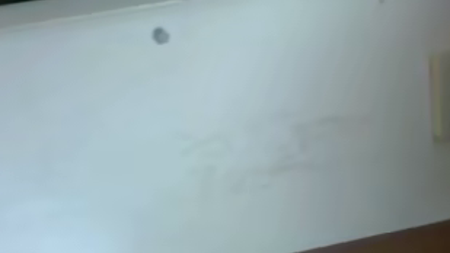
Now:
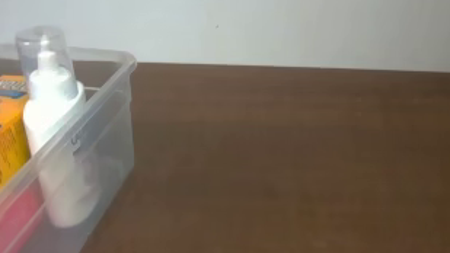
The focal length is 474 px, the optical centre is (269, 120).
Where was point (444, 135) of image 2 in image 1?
out of view
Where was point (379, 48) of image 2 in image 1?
[297, 234]
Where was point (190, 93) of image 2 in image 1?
out of view
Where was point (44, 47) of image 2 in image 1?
out of view
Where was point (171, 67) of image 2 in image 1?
out of view
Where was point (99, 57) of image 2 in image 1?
out of view
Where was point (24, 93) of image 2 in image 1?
out of view
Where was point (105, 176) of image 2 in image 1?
out of view
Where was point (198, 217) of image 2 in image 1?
out of view
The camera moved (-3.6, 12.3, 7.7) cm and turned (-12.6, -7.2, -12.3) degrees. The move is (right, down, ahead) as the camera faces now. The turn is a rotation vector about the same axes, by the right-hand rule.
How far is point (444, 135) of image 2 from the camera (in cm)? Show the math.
In image 1: out of view, so can't triangulate
Depth by eye ≈ 48.1 cm
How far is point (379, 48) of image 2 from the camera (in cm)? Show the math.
In image 1: (297, 234)
Lens distortion: small
Without the rotation = (297, 234) rotated by (12.6, 7.2, 12.3) degrees = (342, 139)
Shift in y = 139 - 48 = 91 px
Pixels from centre = 139 - 120 = 19 px
Depth = (focal length · move down - pixels from centre · move ahead) / shift = (474 · 12.3 - 19 · 7.7) / 91 = (5830.2 - 146.3) / 91 = 5683.9 / 91 = 62.5 cm
